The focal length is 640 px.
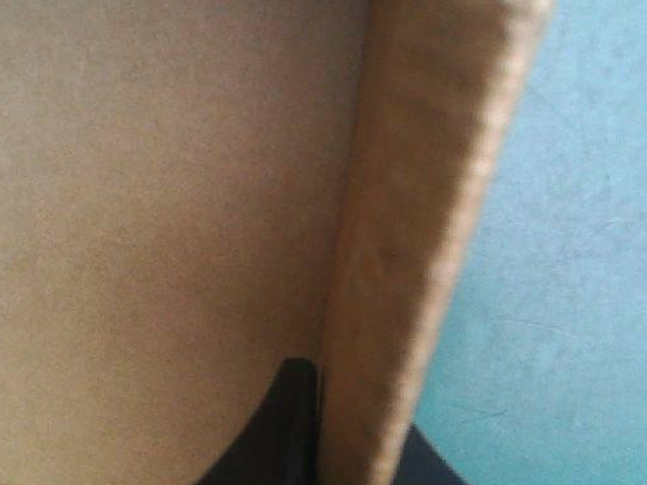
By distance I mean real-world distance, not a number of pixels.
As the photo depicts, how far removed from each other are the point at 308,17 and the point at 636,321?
0.131 m

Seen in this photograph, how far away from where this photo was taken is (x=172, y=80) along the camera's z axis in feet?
0.594

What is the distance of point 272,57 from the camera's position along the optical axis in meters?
0.180

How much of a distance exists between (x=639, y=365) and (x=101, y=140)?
0.564 feet

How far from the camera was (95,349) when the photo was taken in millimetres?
190

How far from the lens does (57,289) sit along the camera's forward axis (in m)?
0.188

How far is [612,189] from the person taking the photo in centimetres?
19.1

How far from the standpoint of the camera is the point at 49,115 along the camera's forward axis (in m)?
0.183

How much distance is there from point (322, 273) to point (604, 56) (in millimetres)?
104

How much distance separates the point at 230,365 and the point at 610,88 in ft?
0.453

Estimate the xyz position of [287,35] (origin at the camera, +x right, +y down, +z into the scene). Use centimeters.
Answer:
(-1.0, -5.8, 17.9)

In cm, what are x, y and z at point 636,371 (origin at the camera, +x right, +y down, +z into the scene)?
(9.4, 3.9, 19.4)

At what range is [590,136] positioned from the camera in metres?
0.190

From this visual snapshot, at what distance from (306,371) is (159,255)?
0.089m

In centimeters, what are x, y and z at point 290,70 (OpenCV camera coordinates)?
(-0.9, -4.9, 18.0)

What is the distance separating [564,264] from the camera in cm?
19.2

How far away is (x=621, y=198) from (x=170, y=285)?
0.445 feet

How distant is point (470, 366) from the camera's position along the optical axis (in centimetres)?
19.4
